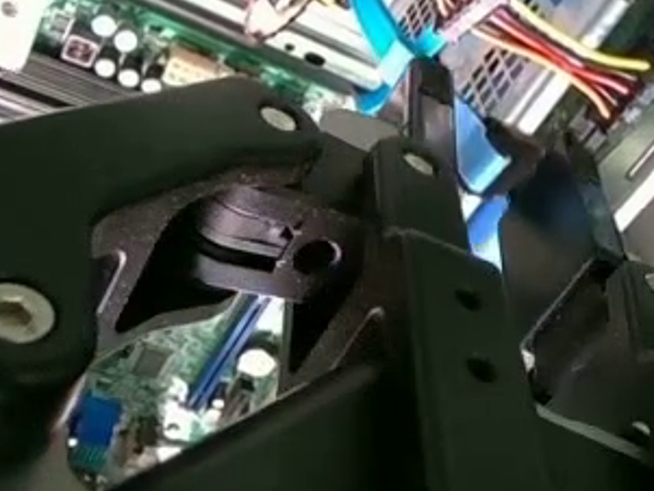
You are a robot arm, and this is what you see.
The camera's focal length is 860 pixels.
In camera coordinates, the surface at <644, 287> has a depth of 11.9 centimetres.
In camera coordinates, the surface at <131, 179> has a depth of 9.0 centimetres.
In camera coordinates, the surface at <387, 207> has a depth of 10.5 centimetres.
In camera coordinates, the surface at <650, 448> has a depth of 9.3 centimetres.
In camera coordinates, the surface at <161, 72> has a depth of 33.6 centimetres.
